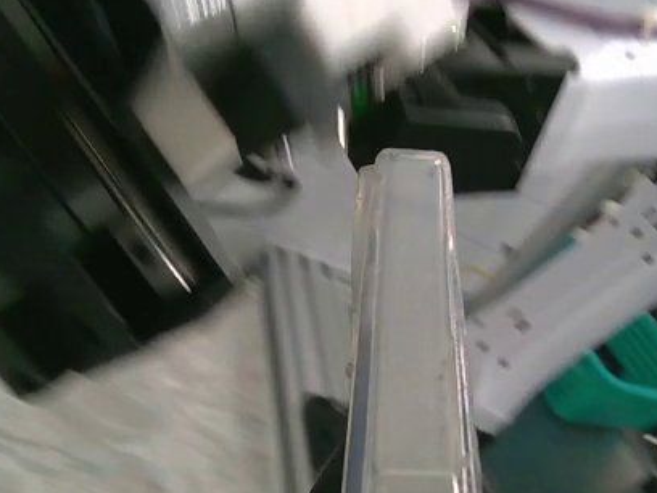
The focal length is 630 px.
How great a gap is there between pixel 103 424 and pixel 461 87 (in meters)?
0.35

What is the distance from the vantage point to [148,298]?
139mm

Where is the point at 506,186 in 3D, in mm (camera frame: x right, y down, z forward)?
(69, -23, 239)

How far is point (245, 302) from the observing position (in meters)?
0.63

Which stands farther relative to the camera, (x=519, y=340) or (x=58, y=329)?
(x=519, y=340)

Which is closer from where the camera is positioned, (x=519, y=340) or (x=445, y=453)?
(x=445, y=453)

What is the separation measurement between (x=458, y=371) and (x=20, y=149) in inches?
3.51

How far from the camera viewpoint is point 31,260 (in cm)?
11.4

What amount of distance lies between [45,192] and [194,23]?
2.17 inches

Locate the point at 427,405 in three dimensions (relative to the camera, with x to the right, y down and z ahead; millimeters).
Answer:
(10, 15, 60)

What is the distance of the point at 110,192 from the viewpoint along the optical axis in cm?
12.5

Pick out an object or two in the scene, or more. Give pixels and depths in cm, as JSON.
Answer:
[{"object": "case", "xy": [406, 397], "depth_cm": 6.1}]

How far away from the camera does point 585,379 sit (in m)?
0.71

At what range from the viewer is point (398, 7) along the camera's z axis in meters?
0.09

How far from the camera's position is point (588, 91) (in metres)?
0.24

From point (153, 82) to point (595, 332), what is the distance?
0.34 metres

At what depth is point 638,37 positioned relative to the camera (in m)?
0.27

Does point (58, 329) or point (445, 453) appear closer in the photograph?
point (445, 453)
